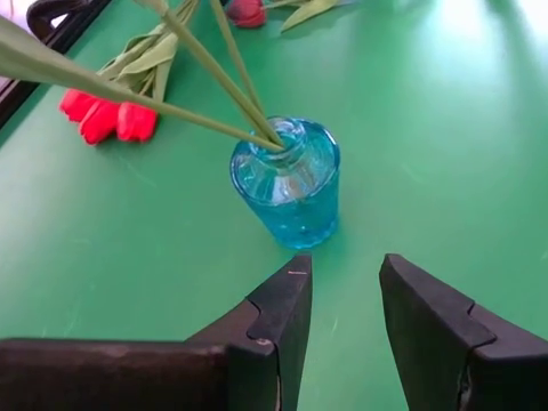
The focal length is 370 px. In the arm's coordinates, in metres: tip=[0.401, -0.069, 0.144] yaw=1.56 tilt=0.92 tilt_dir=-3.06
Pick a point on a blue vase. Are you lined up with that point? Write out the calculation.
Blue vase: pixel (284, 180)
Going straight down, the gripper lands at: (350, 367)
Error right in the picture ≈ -0.032 m
Error up in the picture ≈ 0.093 m
Picture right, in the arm's axes = (cos(yaw), sin(yaw)) = (cos(1.56), sin(1.56)) = (0.011, 1.000)
Picture up, in the arm's axes = (-sin(yaw), cos(yaw)) = (-1.000, 0.011)
Move = error right × picture right + error up × picture up = -0.032 × (0.011, 1.000) + 0.093 × (-1.000, 0.011) = (-0.093, -0.031) m
Target = tip + move = (0.401, -0.069) + (-0.093, -0.031) = (0.308, -0.100) m
Distance to move = √((-0.093)² + (-0.031)²) = 0.098 m
Lined up (within 0.02 m)? 0.098 ≥ 0.02, so no
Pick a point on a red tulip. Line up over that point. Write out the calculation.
Red tulip: pixel (137, 118)
Going straight down, the gripper lands at: (350, 367)
Error right in the picture ≈ -0.196 m
Error up in the picture ≈ 0.231 m
Picture right, in the arm's axes = (cos(yaw), sin(yaw)) = (cos(1.56), sin(1.56)) = (0.011, 1.000)
Picture up, in the arm's axes = (-sin(yaw), cos(yaw)) = (-1.000, 0.011)
Move = error right × picture right + error up × picture up = -0.196 × (0.011, 1.000) + 0.231 × (-1.000, 0.011) = (-0.233, -0.193) m
Target = tip + move = (0.401, -0.069) + (-0.233, -0.193) = (0.168, -0.262) m
Distance to move = √((-0.233)² + (-0.193)²) = 0.303 m
Already lined up (within 0.02 m)? 0.303 ≥ 0.02, so no
